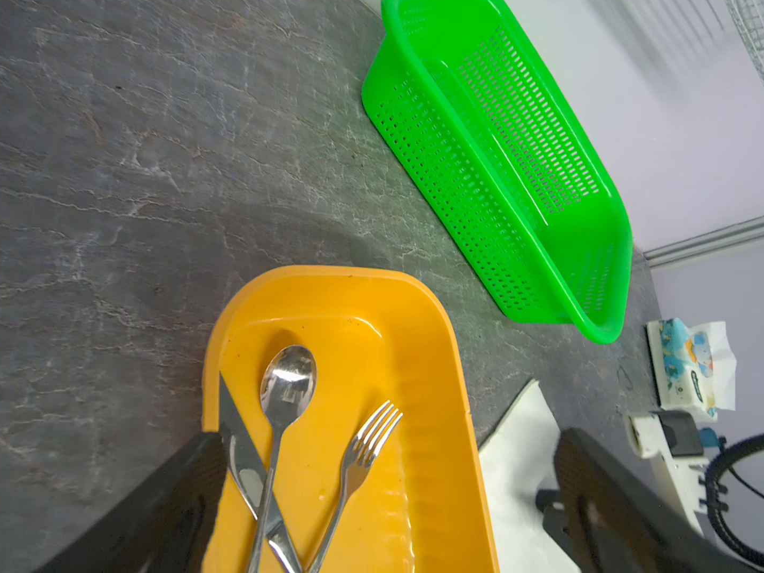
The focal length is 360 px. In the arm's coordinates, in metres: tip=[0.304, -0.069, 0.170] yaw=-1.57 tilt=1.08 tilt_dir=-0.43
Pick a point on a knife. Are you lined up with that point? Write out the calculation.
Knife: at (242, 459)
Spot straight below the gripper: (211, 449)
Error right in the image ~ 0.017 m
Error up in the image ~ -0.005 m
Image right, in the arm's axes = (cos(yaw), sin(yaw)) = (cos(-1.57), sin(-1.57)) = (0.001, -1.000)
Image up, in the arm's axes = (-sin(yaw), cos(yaw)) = (1.000, 0.001)
Move = error right * image right + error up * image up = 0.017 * (0.001, -1.000) + (-0.005) * (1.000, 0.001) = (-0.005, -0.017) m
Goal = tip + move = (0.304, -0.069) + (-0.005, -0.017) = (0.299, -0.086) m
Distance to move = sqrt((-0.005)**2 + (-0.017)**2) = 0.018 m
Lined up (within 0.02 m)? 0.018 < 0.02, so yes
